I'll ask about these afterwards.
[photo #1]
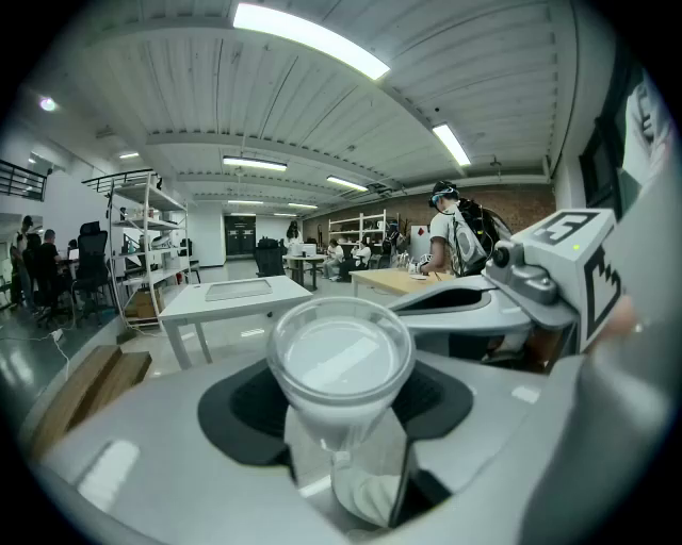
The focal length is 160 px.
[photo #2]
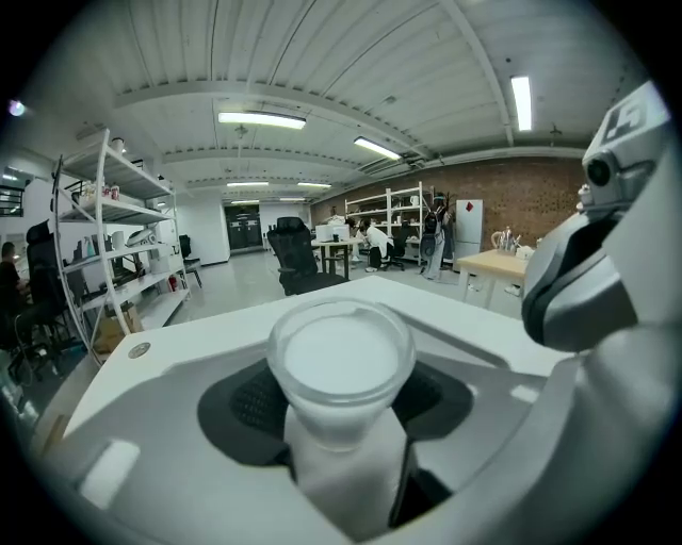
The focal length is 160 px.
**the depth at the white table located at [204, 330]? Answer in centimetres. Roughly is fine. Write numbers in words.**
Twenty-six centimetres

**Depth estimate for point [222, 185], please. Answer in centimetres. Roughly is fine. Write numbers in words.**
Three hundred eighty-six centimetres

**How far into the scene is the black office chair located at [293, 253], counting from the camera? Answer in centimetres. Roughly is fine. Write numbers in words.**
One hundred fifty-six centimetres

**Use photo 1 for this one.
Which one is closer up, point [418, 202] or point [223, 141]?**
Point [223, 141]

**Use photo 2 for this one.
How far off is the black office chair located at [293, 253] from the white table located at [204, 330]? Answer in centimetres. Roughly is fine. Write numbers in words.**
One hundred thirty-five centimetres

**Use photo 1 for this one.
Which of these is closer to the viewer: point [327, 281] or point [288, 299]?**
Point [288, 299]

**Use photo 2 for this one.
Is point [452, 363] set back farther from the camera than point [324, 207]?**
Nope

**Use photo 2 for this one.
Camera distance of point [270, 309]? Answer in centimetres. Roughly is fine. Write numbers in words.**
Thirty-five centimetres

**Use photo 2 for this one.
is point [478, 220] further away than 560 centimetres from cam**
Nope

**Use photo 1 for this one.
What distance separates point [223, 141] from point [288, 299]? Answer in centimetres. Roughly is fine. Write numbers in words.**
Two hundred seventy-four centimetres

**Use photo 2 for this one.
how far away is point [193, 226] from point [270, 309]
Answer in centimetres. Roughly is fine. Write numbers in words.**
Six hundred seventeen centimetres

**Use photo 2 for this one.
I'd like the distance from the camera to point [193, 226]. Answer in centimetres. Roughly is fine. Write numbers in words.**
Four hundred eight centimetres

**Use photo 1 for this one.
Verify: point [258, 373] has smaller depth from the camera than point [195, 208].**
Yep

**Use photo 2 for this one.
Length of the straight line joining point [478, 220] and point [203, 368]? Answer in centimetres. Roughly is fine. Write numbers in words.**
Three hundred fifty-four centimetres

